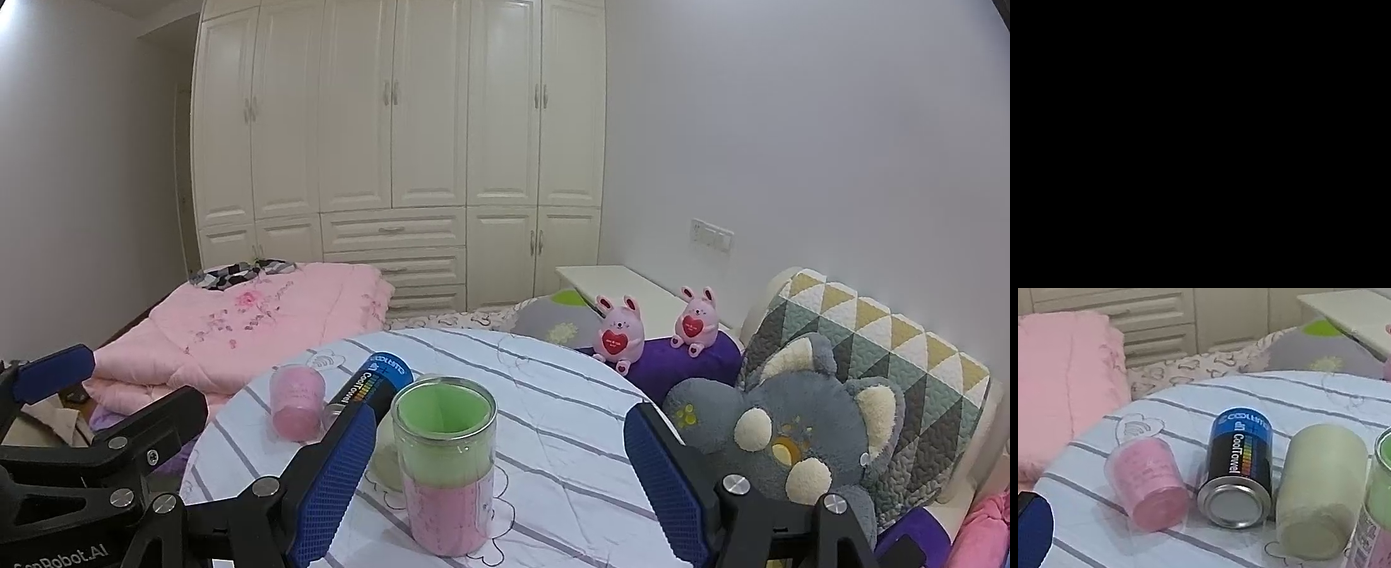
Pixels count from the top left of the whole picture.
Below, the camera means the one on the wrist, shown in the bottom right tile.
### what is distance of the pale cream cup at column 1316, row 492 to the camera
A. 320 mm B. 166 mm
A

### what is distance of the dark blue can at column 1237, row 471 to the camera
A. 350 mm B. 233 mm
A

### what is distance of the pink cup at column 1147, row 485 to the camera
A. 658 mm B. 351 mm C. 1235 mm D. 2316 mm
B

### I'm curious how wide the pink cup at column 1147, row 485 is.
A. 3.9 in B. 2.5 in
B

